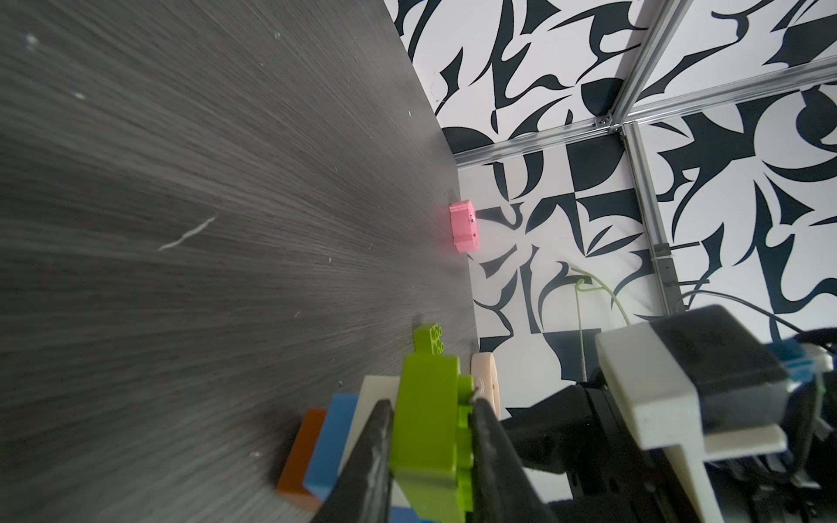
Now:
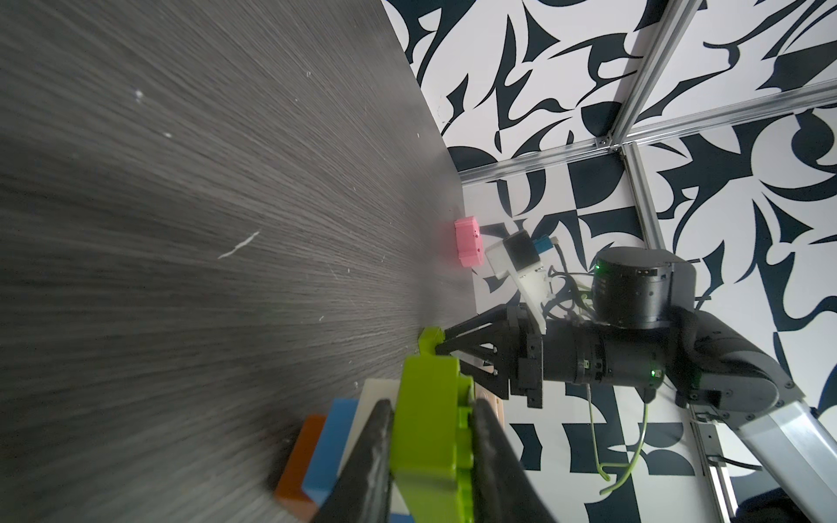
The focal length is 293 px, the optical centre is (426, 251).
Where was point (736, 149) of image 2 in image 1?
[740, 128]
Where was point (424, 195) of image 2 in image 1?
[416, 177]
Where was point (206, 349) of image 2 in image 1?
[144, 359]
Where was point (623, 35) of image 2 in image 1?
[627, 4]
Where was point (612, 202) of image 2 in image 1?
[611, 184]
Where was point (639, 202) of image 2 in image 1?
[639, 185]
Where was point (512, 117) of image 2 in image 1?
[508, 95]
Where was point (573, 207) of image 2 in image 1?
[571, 190]
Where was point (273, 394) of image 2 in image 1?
[238, 403]
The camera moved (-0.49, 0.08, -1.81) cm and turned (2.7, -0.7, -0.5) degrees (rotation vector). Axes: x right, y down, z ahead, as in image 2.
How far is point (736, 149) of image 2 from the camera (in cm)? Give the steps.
Match in image 1: (740, 128)
Lens distortion: small
Corrected for the turn = (740, 128) rotated by (-2.7, 0.7, 0.5) degrees = (743, 145)
Disparity in x = 743 - 736 = 7 px, too small to triangulate
Estimated depth ~ 69.2 cm
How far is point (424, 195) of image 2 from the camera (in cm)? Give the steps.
Match in image 1: (416, 177)
Lens distortion: small
Corrected for the turn = (416, 177) rotated by (-2.7, 0.7, 0.5) degrees = (420, 191)
Disparity in x = 420 - 424 = -4 px, too small to triangulate
Estimated depth ~ 43.2 cm
